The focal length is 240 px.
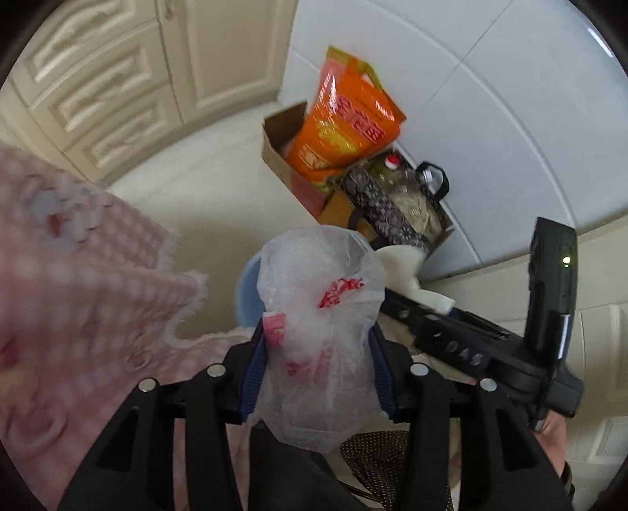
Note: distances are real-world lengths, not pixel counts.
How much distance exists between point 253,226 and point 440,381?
2.401ft

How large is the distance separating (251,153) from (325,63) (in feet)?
1.402

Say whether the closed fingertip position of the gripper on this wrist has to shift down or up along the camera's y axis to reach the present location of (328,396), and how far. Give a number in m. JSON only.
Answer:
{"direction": "down", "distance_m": 0.029}

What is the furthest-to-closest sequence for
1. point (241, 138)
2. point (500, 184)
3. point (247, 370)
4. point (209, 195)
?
point (241, 138)
point (209, 195)
point (500, 184)
point (247, 370)

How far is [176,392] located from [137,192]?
0.894 m

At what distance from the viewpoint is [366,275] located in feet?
0.441

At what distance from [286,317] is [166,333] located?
0.728 feet

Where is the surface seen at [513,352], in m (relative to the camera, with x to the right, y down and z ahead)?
(0.108, 0.048, 0.093)

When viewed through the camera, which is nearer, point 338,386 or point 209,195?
point 338,386

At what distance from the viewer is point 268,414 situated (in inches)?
4.35

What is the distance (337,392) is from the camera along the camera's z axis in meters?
0.103

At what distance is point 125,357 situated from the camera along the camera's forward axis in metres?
0.145

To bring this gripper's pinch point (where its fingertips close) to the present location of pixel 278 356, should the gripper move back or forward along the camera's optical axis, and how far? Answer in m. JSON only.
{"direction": "back", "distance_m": 0.018}

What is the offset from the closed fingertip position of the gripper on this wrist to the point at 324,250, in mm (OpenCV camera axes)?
(5, -43, 12)

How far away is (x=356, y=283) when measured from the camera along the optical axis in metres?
0.131

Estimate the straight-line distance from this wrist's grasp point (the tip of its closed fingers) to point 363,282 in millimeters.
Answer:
36

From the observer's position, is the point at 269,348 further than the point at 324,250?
No

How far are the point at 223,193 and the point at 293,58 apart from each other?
55.0 cm

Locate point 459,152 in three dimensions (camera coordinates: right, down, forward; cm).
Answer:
(31.7, -24.4, 42.4)

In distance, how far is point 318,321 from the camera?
116mm

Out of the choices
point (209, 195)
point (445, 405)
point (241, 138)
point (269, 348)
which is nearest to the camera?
point (445, 405)

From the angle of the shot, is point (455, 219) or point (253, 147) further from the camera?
point (253, 147)

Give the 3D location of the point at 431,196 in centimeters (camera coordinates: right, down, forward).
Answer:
(29.4, -17.1, 54.9)

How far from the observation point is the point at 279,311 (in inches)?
4.66

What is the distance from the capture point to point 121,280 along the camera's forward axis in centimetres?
13.3

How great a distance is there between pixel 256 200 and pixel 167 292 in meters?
0.604

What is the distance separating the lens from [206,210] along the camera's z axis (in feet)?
2.356
